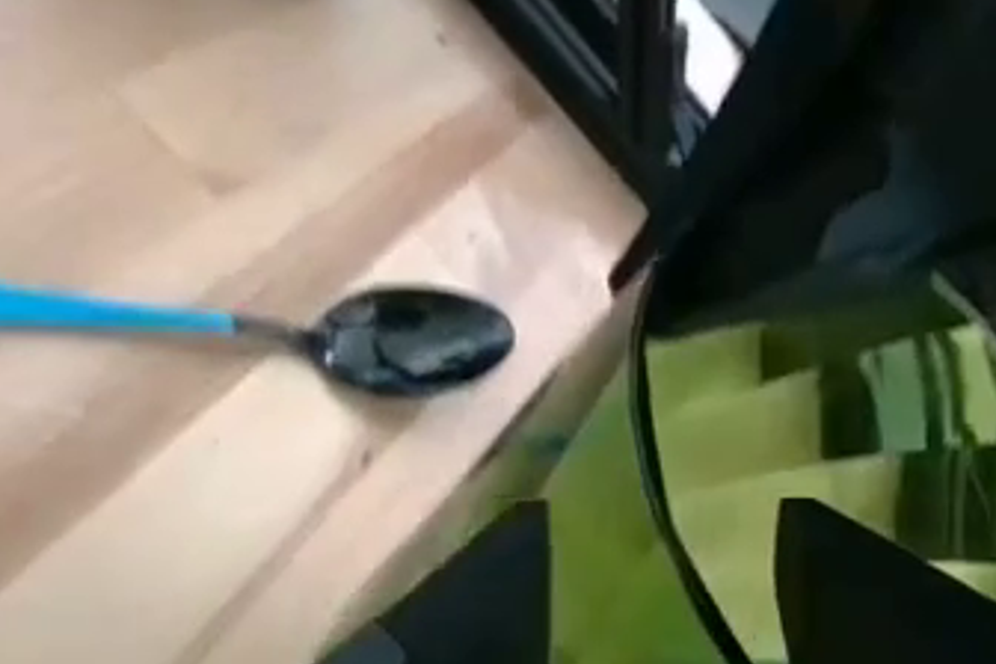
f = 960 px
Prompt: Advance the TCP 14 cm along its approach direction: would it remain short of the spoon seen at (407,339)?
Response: yes

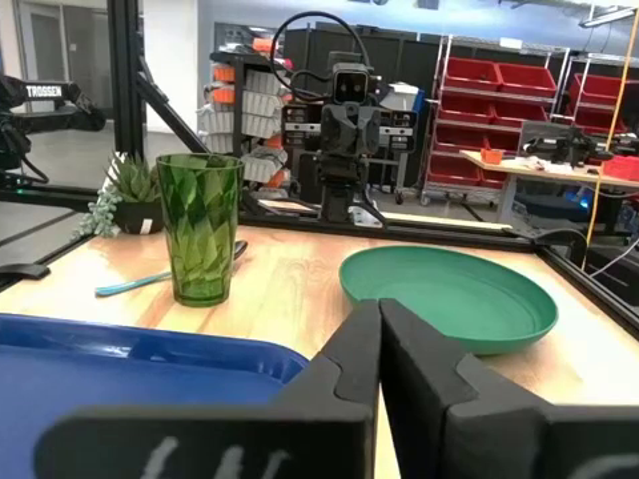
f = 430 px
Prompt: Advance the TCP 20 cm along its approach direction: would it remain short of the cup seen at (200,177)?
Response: yes

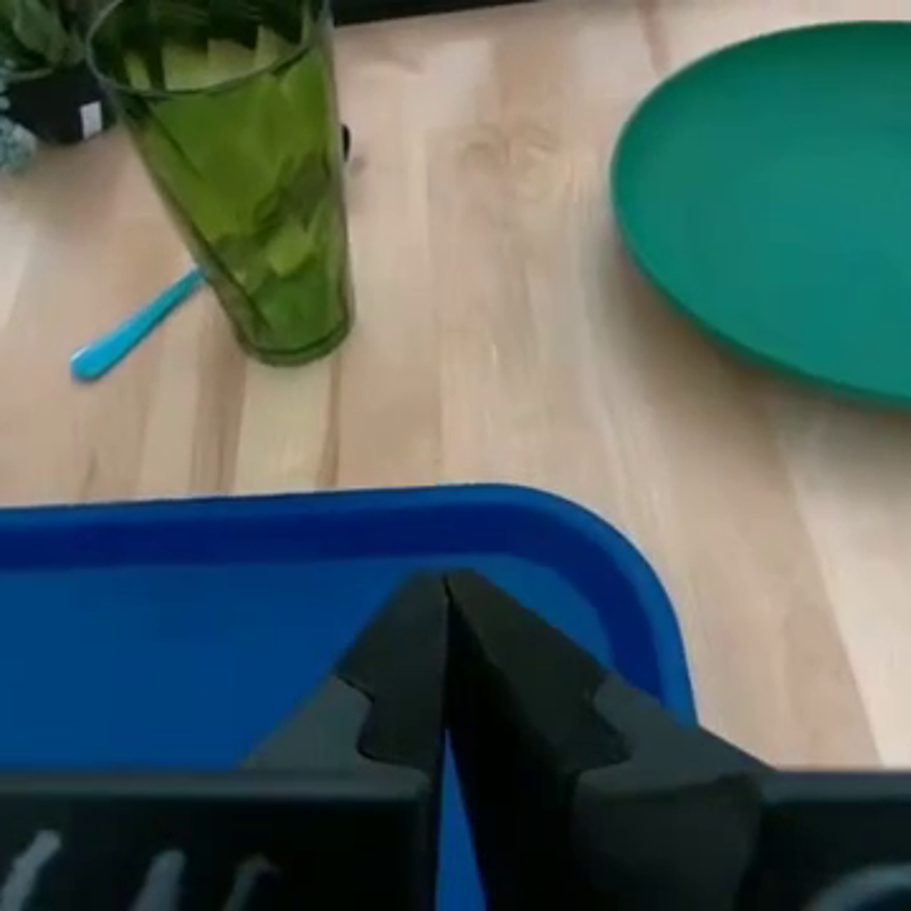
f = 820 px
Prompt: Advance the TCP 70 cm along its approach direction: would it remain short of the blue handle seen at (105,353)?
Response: no

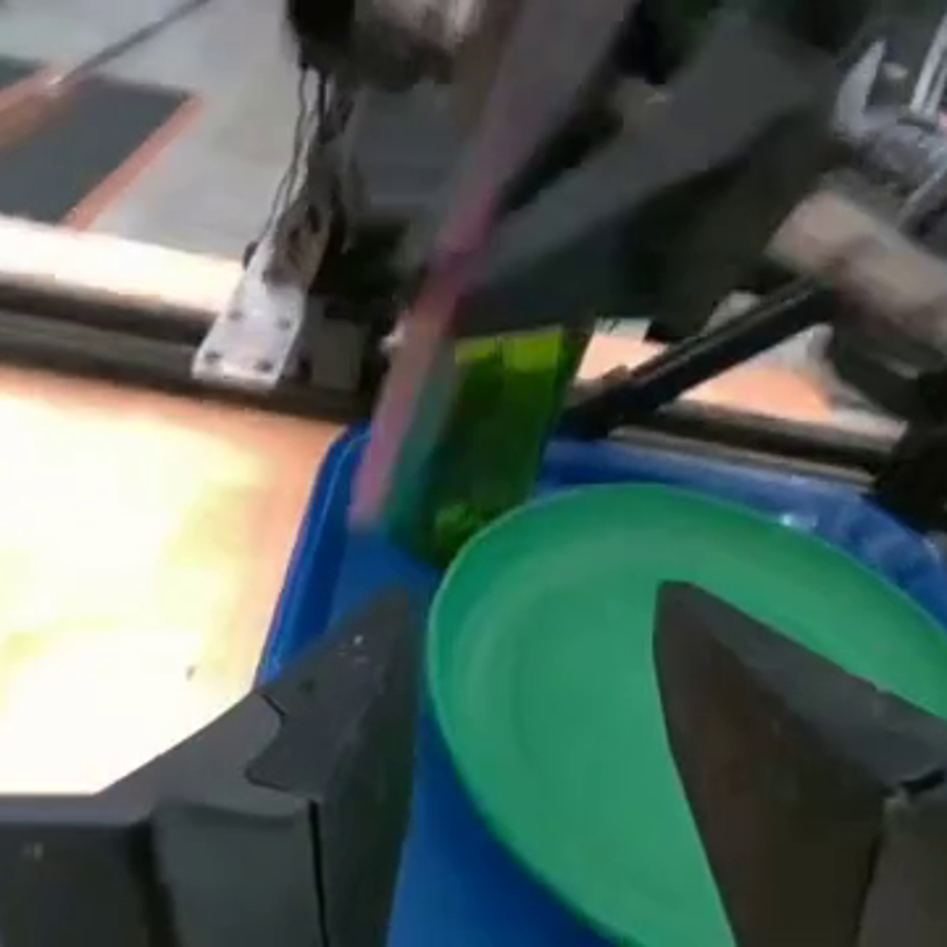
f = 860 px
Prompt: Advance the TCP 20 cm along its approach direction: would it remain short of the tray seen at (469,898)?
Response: no

